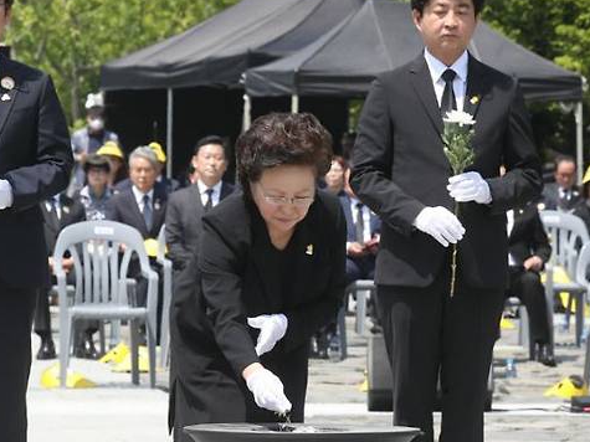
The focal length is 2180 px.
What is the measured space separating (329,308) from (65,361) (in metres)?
7.92

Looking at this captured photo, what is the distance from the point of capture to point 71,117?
4685cm

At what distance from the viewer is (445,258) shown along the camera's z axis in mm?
7823

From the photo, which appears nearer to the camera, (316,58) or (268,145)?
(268,145)

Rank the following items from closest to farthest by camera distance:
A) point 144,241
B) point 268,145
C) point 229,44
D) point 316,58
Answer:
point 268,145 < point 144,241 < point 316,58 < point 229,44

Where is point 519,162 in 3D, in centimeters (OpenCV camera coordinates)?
(83, -22, 806)

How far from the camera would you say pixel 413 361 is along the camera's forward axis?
7.87 metres

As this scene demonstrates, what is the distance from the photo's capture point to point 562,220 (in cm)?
1908

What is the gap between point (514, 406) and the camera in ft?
44.0

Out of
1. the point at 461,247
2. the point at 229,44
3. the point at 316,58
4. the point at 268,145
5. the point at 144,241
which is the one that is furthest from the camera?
the point at 229,44

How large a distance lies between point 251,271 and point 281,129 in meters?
0.45

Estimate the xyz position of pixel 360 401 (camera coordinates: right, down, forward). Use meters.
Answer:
(0.41, 1.12, 13.55)

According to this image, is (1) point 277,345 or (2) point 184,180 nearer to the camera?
(1) point 277,345

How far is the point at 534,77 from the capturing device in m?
21.0

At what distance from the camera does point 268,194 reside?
21.0 feet

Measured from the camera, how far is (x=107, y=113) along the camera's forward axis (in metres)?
31.4

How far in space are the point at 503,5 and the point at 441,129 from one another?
26.3 m

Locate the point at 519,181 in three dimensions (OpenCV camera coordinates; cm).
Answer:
(81, -14, 789)

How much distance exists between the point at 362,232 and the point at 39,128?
1086 centimetres

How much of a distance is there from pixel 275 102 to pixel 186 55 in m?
5.40

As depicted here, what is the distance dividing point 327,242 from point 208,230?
37cm

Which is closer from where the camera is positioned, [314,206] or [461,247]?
[314,206]

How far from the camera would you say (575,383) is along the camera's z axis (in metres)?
14.3
